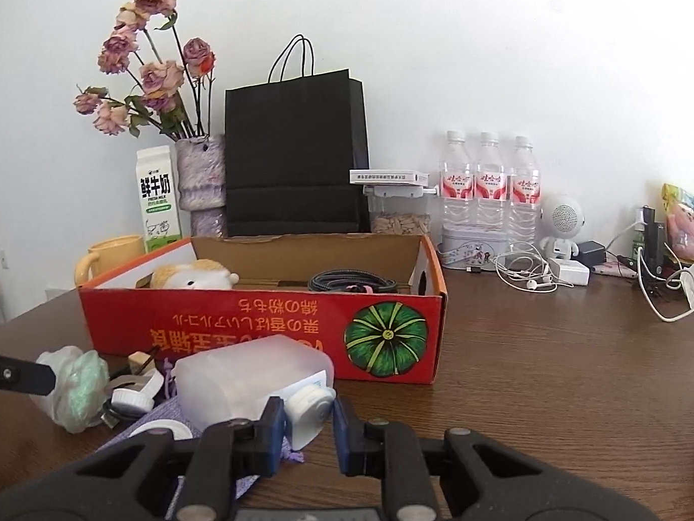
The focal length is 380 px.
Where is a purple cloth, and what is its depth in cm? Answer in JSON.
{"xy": [169, 409], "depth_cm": 22.8}
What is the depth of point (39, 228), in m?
1.087
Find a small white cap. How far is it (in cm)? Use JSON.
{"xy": [308, 406], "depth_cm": 13.2}
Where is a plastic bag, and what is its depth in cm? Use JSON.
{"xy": [74, 404], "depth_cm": 21.5}
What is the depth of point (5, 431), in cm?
21.6
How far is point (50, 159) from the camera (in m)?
0.954
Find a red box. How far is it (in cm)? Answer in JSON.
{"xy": [373, 336], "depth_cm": 25.8}
